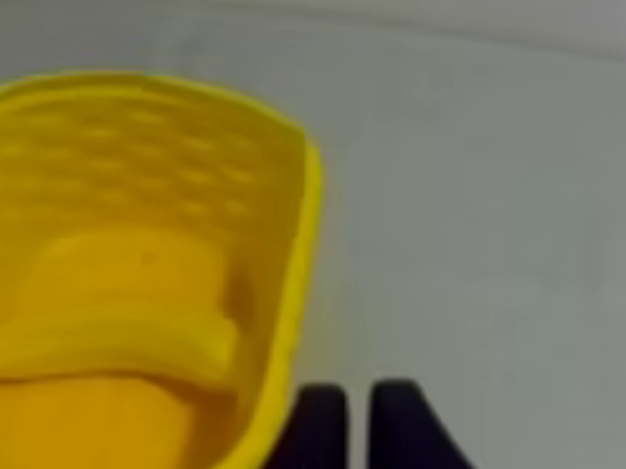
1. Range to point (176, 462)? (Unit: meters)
0.471 m.
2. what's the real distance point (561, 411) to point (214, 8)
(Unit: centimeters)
38.1 cm.
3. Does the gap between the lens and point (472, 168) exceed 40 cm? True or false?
True.
